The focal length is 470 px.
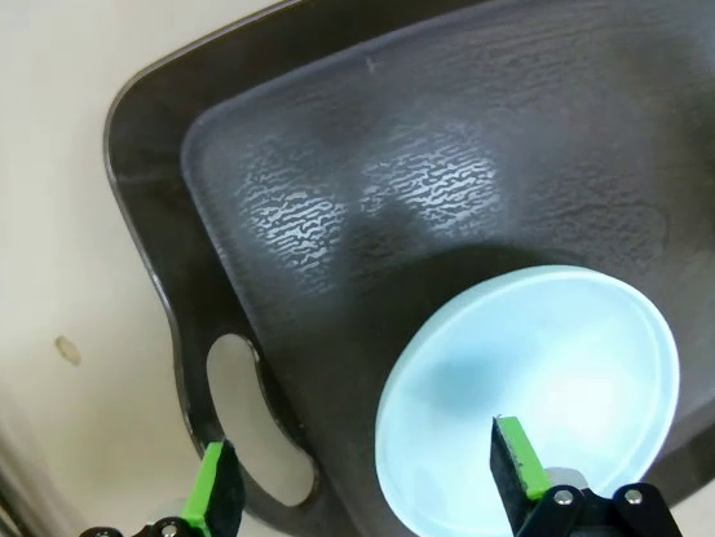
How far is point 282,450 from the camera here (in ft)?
0.630

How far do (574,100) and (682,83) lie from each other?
0.248ft

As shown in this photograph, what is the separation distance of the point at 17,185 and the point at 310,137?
0.126 m

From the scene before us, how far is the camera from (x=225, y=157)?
17.0 cm

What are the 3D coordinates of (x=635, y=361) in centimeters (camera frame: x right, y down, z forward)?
(10.5, 3.5, 15.3)

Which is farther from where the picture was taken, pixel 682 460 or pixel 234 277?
pixel 682 460

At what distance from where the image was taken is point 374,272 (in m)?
0.188

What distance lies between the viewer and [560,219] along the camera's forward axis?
192 millimetres

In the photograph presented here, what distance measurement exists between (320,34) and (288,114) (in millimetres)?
33

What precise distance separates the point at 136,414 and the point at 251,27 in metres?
0.169

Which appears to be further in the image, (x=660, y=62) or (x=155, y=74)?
(x=660, y=62)

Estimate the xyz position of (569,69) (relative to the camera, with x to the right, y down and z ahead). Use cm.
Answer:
(9.4, -8.6, 17.9)

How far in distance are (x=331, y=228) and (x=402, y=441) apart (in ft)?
0.275

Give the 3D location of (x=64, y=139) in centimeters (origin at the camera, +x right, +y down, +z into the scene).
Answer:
(-11.7, -5.2, 15.8)

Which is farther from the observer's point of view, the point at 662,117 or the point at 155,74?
the point at 662,117

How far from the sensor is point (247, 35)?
15.4 centimetres

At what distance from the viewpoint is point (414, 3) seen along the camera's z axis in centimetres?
16.1

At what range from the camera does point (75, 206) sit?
164 mm

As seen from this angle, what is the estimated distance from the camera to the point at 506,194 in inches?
7.34

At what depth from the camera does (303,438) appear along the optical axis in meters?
0.198

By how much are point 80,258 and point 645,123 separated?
0.856ft
